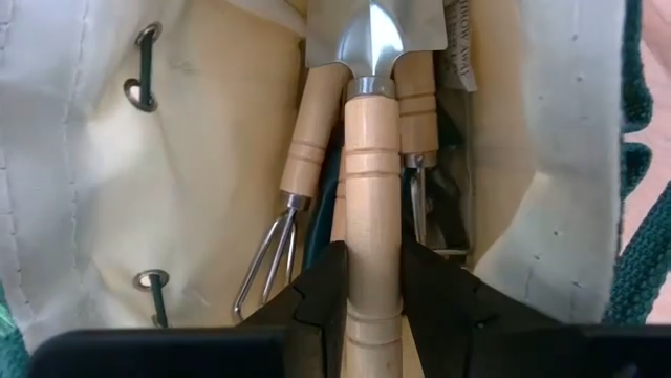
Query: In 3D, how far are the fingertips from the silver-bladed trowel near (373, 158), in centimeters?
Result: 3.1
